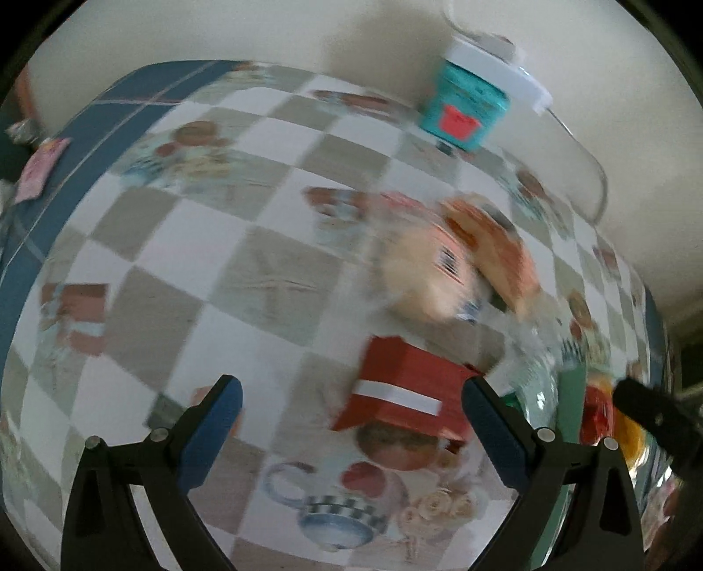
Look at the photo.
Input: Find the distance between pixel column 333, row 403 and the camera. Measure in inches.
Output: approx. 5.5 in
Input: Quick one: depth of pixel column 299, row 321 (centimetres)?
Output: approx. 15.1 cm
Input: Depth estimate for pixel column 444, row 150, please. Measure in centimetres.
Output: approx. 24.7 cm
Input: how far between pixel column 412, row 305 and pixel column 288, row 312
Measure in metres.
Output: approx. 0.069 m
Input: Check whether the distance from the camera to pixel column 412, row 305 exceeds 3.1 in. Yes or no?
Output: yes
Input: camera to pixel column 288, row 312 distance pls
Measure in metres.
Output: approx. 0.151 m
